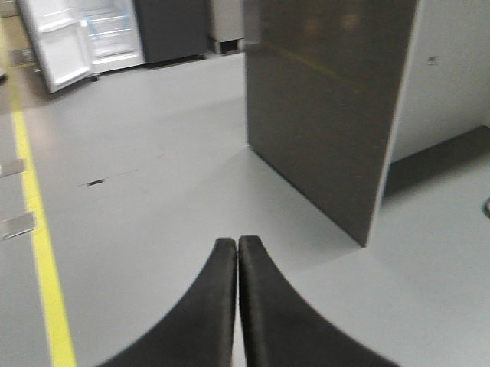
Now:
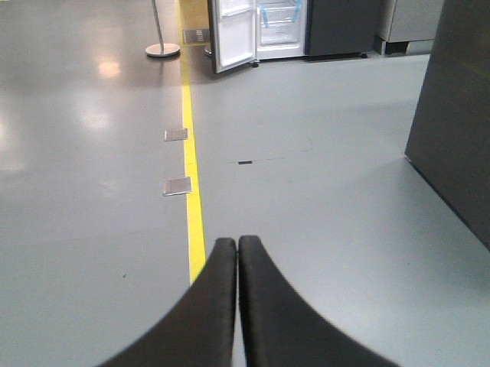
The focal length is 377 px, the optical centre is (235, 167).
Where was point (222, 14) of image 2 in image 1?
[41, 30]
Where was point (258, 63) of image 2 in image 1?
[97, 76]
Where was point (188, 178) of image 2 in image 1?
[32, 213]
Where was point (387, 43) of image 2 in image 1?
[220, 42]
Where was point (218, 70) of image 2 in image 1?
[52, 90]
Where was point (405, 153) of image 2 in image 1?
[248, 142]
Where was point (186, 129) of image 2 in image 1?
[23, 160]
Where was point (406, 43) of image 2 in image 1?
[236, 41]
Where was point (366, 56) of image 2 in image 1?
[203, 57]
